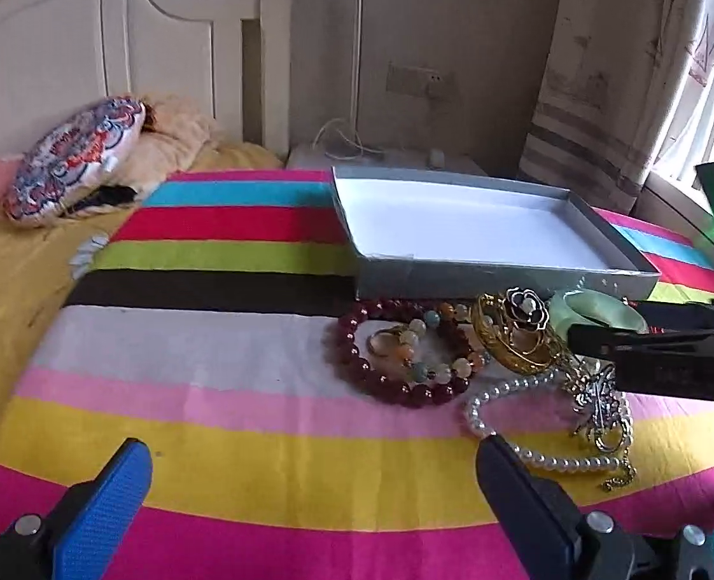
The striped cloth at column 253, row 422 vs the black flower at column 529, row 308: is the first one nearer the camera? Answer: yes
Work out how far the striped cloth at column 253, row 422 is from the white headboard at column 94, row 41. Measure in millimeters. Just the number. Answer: 1177
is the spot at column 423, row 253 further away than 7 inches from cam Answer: yes
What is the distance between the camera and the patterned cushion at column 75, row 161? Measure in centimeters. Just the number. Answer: 56.9
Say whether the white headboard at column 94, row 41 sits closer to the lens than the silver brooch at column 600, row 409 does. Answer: no
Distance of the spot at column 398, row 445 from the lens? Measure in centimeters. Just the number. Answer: 17.4
